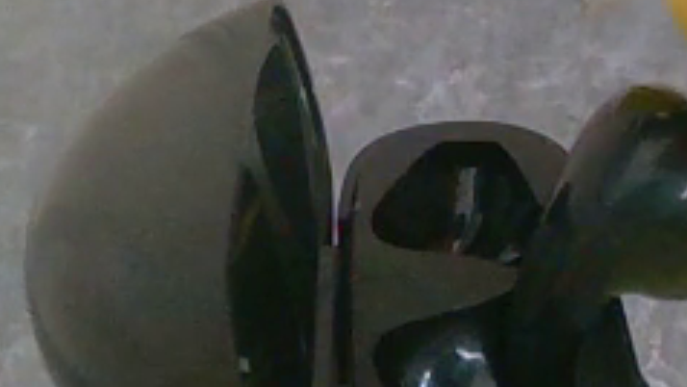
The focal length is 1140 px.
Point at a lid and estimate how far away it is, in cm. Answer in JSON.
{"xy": [177, 238], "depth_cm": 6.8}
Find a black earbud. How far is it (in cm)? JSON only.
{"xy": [645, 212], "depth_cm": 7.6}
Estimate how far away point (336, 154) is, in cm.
56.2
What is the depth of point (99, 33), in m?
0.631
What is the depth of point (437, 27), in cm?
64.1
